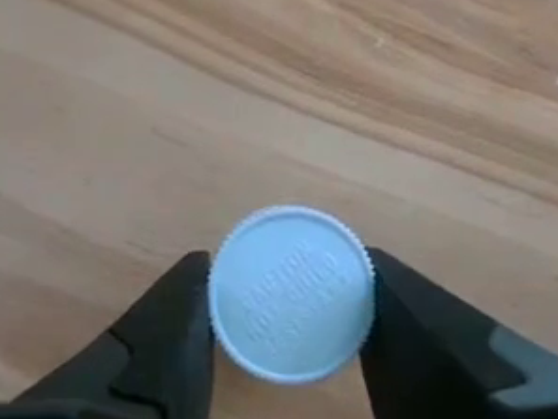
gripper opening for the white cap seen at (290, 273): 1.0 in.
